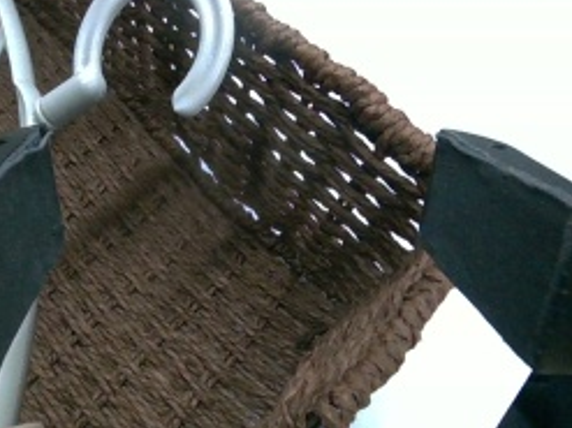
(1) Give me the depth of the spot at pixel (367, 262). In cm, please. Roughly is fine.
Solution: About 21 cm
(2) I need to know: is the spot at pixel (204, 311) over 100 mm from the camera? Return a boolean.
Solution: True
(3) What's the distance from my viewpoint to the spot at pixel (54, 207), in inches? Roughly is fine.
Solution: About 4 in
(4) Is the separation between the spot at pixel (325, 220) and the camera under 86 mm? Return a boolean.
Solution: False
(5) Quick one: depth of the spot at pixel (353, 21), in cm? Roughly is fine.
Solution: About 36 cm
